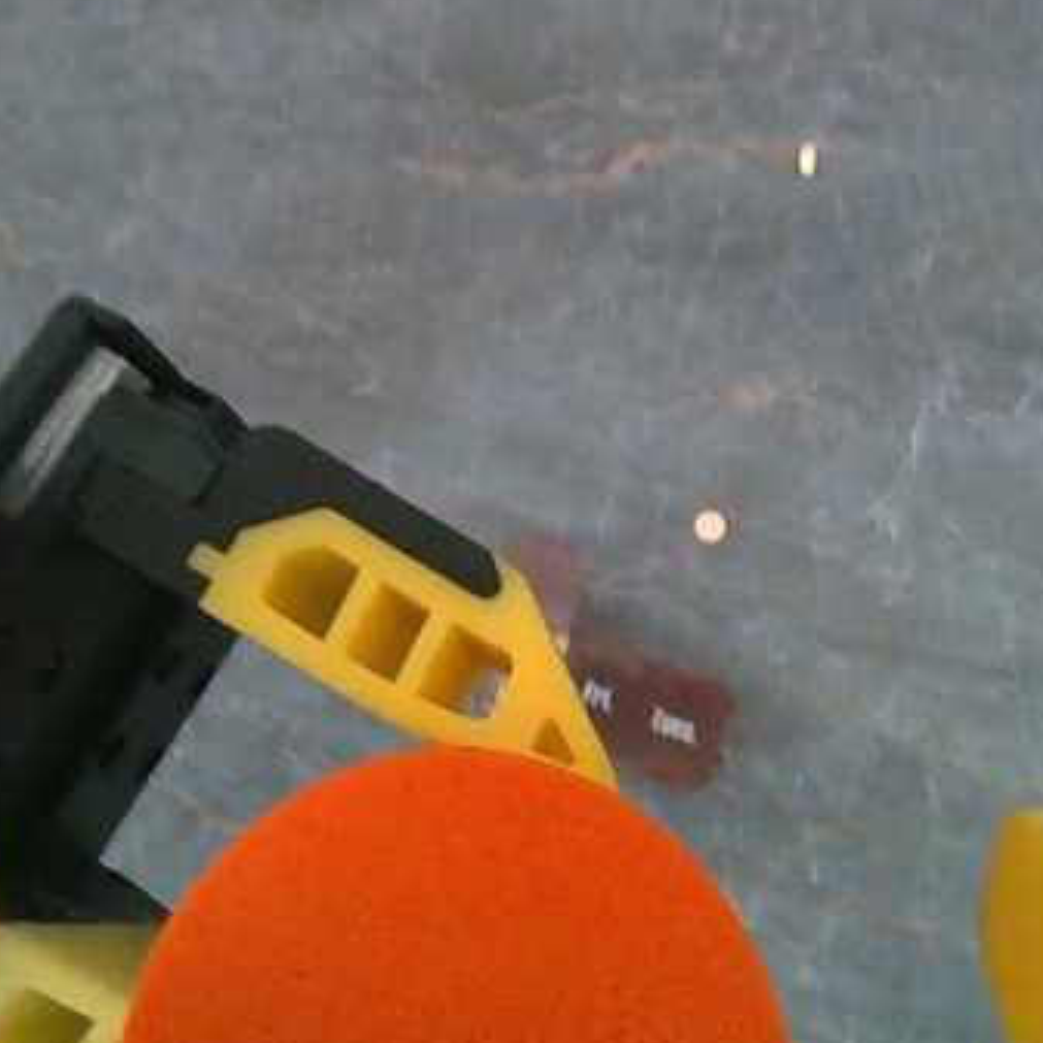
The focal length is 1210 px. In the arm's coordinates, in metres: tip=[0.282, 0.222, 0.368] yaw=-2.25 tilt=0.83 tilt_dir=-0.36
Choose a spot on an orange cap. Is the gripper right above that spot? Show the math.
Orange cap: at (453, 960)
Where the gripper would land: (487, 865)
Offset right in the picture ≈ 0.000 m
Offset up in the picture ≈ -0.006 m
Picture right, in the arm's axes = (cos(yaw), sin(yaw)) = (cos(-2.25), sin(-2.25)) = (-0.628, -0.778)
Picture up, in the arm's axes = (-sin(yaw), cos(yaw)) = (0.778, -0.628)
Move = offset right × picture right + offset up × picture up = 0.000 × (-0.628, -0.778) + (-0.006) × (0.778, -0.628) = (-0.005, 0.004) m
Target = tip + move = (0.282, 0.222) + (-0.005, 0.004) = (0.277, 0.226) m
Distance to move = √((-0.005)² + 0.004²) = 0.006 m
Lined up (within 0.02 m)? 0.006 < 0.02, so yes
